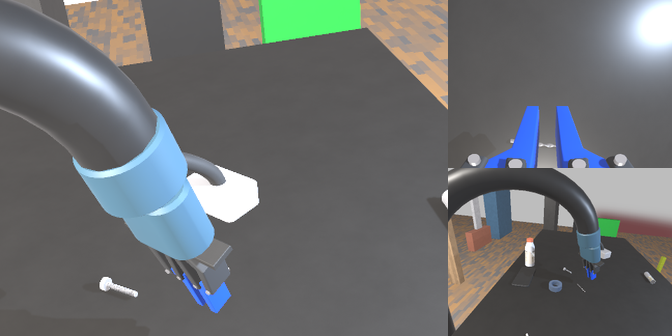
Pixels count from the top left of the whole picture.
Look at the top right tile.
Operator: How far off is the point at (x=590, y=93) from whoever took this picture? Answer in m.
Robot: Approximately 0.140 m
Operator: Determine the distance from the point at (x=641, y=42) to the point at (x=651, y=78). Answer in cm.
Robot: Approximately 4.3 cm
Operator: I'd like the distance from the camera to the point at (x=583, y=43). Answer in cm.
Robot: Approximately 13.9 cm
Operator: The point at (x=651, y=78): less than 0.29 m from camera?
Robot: Yes
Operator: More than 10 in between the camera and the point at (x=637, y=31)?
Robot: No
